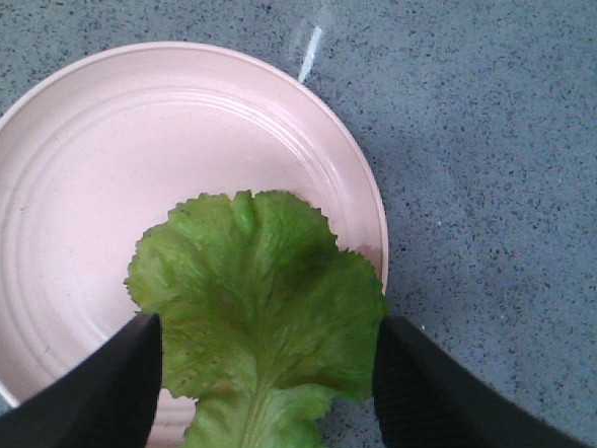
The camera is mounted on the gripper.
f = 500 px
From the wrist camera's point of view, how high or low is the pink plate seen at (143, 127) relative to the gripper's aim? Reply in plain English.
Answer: Shift 2.7 cm up to line up.
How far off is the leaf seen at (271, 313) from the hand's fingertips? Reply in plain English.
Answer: 9.5 cm.
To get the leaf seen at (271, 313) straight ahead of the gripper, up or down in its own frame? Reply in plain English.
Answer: Move the gripper down.
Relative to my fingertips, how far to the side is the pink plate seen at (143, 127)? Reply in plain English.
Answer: 6.4 cm to the left, roughly.
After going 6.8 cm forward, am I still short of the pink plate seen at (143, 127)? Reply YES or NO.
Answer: YES
